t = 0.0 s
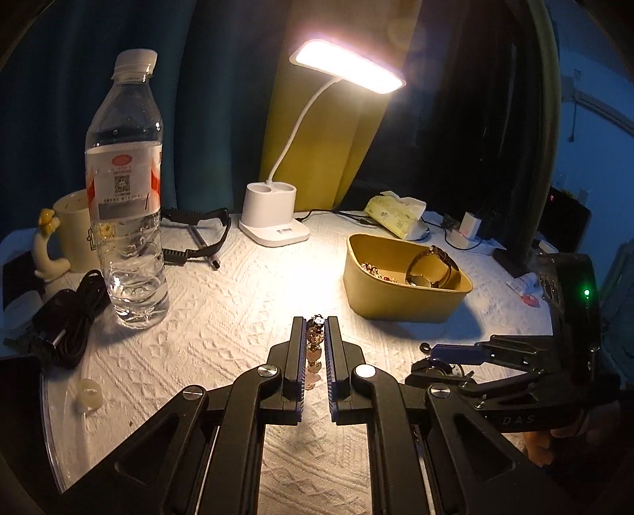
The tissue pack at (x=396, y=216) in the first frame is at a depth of 46.4 cm.
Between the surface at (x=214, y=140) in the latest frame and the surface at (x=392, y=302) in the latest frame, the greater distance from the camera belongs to the surface at (x=214, y=140) in the latest frame.
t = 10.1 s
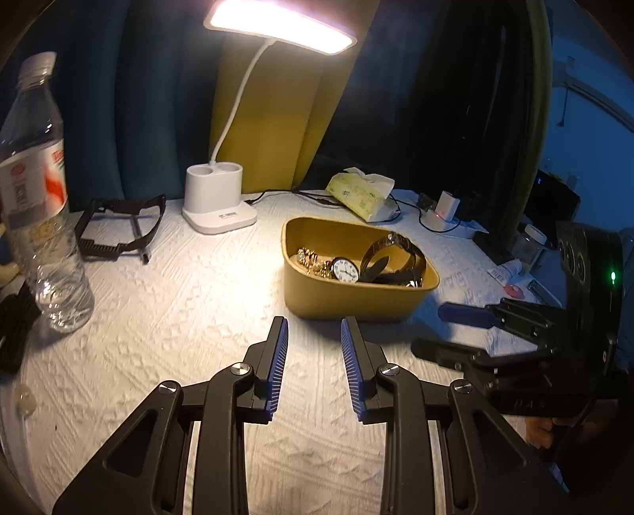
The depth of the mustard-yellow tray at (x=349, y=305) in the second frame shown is 21.4 cm.
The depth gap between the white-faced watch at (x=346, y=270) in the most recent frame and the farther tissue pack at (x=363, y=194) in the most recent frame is 14.6 cm.
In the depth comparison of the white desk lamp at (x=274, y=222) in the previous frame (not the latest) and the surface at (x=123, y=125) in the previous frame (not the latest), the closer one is the surface at (x=123, y=125) in the previous frame (not the latest).
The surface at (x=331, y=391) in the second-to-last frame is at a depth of 7.3 cm.
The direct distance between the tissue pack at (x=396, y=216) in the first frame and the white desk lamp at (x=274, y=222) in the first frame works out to 24.3 cm.
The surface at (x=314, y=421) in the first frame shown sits 14.8 cm from the camera.
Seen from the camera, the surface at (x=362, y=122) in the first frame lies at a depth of 41.9 cm.
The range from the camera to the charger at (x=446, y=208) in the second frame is 48.3 cm.
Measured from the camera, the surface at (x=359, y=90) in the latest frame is 52.7 cm away.
